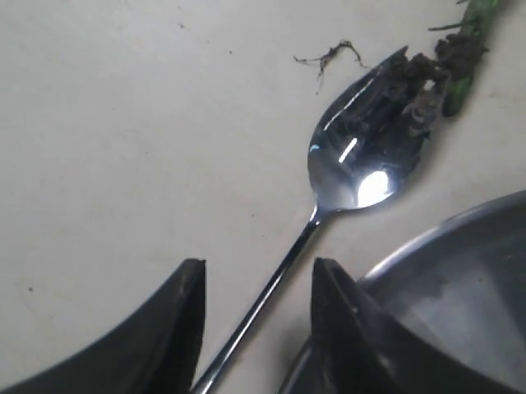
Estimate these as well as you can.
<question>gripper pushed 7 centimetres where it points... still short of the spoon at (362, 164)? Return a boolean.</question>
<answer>false</answer>
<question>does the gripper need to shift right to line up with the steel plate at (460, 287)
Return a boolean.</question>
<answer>true</answer>
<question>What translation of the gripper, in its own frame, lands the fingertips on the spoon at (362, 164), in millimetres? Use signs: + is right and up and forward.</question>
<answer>(38, 25, 40)</answer>
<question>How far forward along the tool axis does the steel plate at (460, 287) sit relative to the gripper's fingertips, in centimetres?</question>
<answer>2.5</answer>
